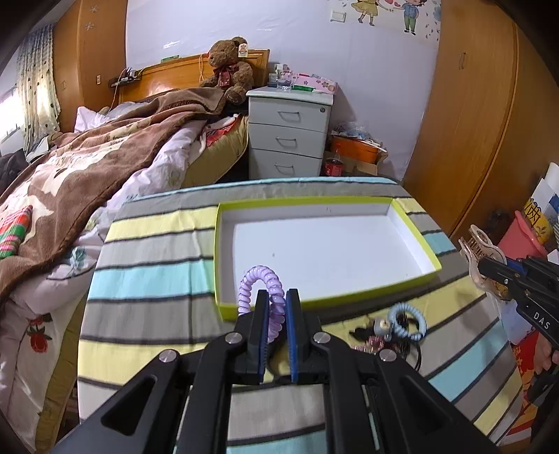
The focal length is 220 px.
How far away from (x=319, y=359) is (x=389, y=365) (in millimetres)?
26

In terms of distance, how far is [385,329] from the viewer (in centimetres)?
17.5

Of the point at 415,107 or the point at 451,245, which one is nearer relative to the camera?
the point at 451,245

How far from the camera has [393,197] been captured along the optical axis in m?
0.387

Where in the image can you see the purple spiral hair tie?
[260, 285]

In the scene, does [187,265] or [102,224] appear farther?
[102,224]

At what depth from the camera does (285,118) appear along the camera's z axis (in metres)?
0.894

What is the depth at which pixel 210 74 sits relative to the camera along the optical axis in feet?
3.661

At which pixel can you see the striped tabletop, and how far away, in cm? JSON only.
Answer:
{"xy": [147, 279], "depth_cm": 22.4}

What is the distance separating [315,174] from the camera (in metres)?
1.077

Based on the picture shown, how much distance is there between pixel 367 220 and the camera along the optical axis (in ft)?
1.064

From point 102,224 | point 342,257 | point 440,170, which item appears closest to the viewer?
point 342,257

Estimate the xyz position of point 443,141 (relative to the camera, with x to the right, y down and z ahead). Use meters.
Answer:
(0.831, -0.488, 0.739)

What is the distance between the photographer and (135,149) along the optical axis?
631mm

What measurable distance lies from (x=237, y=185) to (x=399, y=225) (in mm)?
284

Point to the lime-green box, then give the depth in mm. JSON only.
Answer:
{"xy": [416, 248], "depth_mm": 274}

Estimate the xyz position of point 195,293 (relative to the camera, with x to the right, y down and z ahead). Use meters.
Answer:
(-0.088, 0.058, 0.219)

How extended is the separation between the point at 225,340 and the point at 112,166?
0.766 meters

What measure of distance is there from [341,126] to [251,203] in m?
1.228

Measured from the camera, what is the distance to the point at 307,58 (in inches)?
38.58
